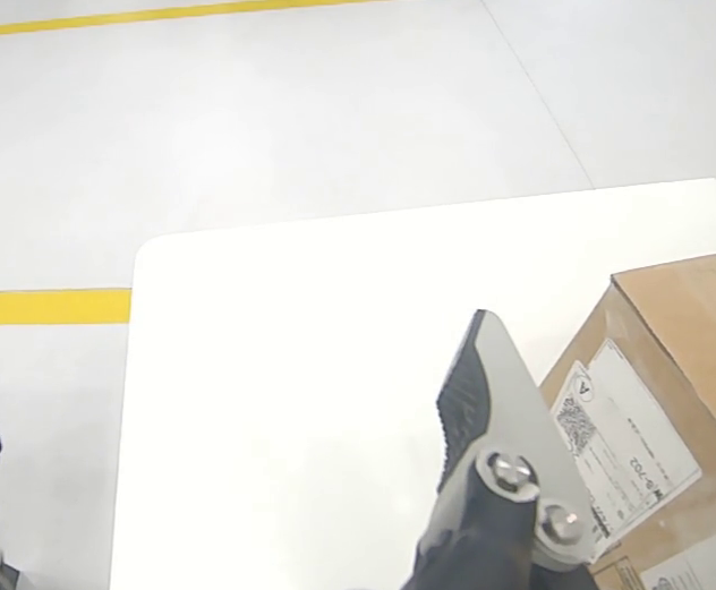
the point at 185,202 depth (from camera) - 1.39 m
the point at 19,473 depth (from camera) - 0.89 m
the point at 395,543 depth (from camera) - 0.36 m
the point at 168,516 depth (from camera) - 0.35 m
